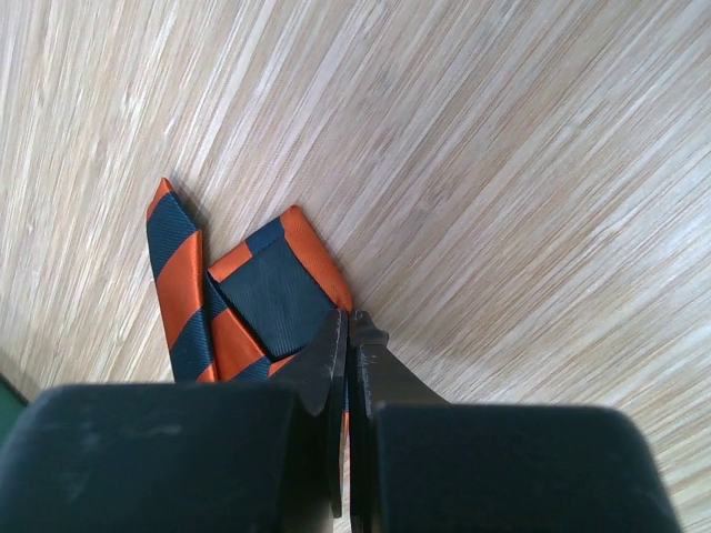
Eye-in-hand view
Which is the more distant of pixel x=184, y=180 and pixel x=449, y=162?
Pixel x=184, y=180

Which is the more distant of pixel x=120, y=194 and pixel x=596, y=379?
Pixel x=120, y=194

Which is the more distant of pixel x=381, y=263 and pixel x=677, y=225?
Pixel x=381, y=263

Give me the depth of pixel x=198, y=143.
About 15.9 cm

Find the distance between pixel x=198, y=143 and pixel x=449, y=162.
About 9.3 cm

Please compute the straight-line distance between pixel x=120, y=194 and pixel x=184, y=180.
About 3.8 cm

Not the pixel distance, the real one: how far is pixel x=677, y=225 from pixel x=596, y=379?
About 4.7 cm

